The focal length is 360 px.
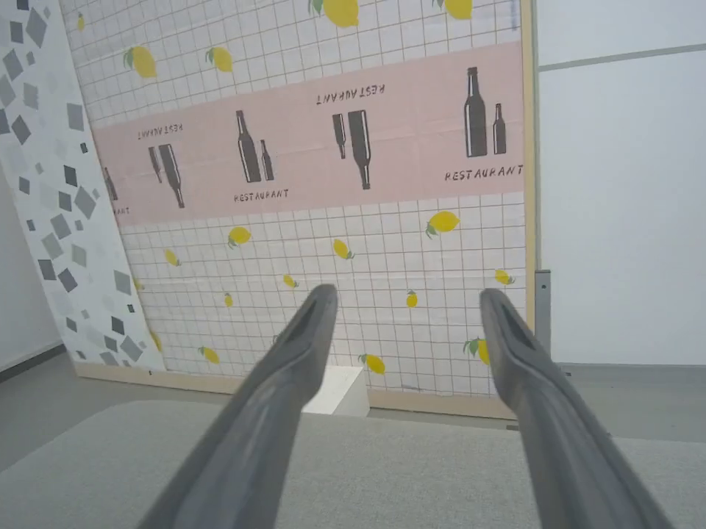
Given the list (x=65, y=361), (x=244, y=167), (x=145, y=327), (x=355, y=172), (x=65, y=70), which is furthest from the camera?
(x=65, y=361)

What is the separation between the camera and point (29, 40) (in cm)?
117.2

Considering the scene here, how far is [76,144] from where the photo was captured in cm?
122.0

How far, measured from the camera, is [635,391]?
2.938 feet

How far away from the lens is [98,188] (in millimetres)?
1238

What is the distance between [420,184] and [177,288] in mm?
865

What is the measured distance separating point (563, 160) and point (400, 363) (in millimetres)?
686

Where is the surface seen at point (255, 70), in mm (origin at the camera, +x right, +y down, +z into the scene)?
(-235, -478, 918)

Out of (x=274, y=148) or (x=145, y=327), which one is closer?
(x=274, y=148)

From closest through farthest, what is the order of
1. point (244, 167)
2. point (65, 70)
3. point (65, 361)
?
1. point (244, 167)
2. point (65, 70)
3. point (65, 361)

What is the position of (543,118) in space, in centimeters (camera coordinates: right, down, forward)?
(47.9, -36.8, 85.8)

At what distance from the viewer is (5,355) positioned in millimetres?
1727

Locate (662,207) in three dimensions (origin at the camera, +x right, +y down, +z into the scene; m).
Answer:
(0.767, -0.142, 0.806)

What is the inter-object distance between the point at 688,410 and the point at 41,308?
8.353ft

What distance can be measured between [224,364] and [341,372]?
0.449 meters

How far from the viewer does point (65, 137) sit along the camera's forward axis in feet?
4.033

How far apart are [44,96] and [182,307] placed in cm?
79.0

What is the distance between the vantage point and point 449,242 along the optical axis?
85.1 centimetres

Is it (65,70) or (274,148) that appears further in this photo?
(65,70)

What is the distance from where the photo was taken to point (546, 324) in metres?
0.953

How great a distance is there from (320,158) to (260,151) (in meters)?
0.170

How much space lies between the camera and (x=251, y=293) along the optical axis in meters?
1.130

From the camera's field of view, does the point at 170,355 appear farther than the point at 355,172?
Yes
